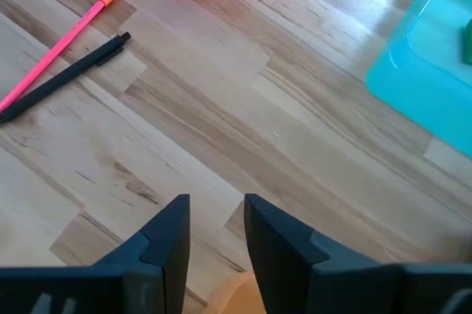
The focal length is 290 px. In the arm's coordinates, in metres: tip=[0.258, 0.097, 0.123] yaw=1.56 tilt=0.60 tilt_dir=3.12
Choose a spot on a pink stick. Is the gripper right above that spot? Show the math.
Pink stick: pixel (64, 43)
Spot straight below the gripper: (205, 219)
Error right in the image ≈ -0.134 m
Error up in the image ≈ 0.164 m
Image right, in the arm's axes = (cos(yaw), sin(yaw)) = (cos(1.56), sin(1.56)) = (0.011, 1.000)
Image up, in the arm's axes = (-sin(yaw), cos(yaw)) = (-1.000, 0.011)
Move = error right × image right + error up × image up = -0.134 × (0.011, 1.000) + 0.164 × (-1.000, 0.011) = (-0.165, -0.132) m
Goal = tip + move = (0.258, 0.097) + (-0.165, -0.132) = (0.093, -0.035) m
Distance to move = √((-0.165)² + (-0.132)²) = 0.211 m
Lined up (within 0.02 m)? 0.211 ≥ 0.02, so no
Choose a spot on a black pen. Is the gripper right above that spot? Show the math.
Black pen: pixel (99, 56)
Spot straight below the gripper: (205, 219)
Error right in the image ≈ -0.099 m
Error up in the image ≈ 0.150 m
Image right, in the arm's axes = (cos(yaw), sin(yaw)) = (cos(1.56), sin(1.56)) = (0.011, 1.000)
Image up, in the arm's axes = (-sin(yaw), cos(yaw)) = (-1.000, 0.011)
Move = error right × image right + error up × image up = -0.099 × (0.011, 1.000) + 0.150 × (-1.000, 0.011) = (-0.151, -0.097) m
Goal = tip + move = (0.258, 0.097) + (-0.151, -0.097) = (0.107, 0.000) m
Distance to move = √((-0.151)² + (-0.097)²) = 0.179 m
Lined up (within 0.02 m)? 0.179 ≥ 0.02, so no
